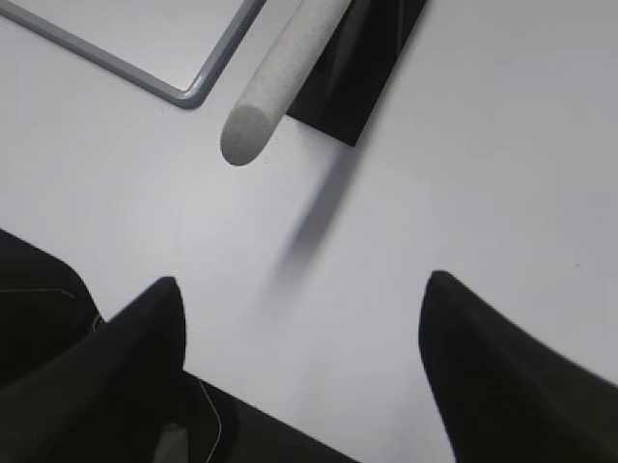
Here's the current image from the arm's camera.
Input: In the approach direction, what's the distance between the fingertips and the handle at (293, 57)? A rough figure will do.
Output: about 0.09 metres
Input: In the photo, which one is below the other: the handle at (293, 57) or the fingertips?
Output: the fingertips
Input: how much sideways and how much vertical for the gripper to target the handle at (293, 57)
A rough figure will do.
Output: left 0.00 metres; up 0.05 metres
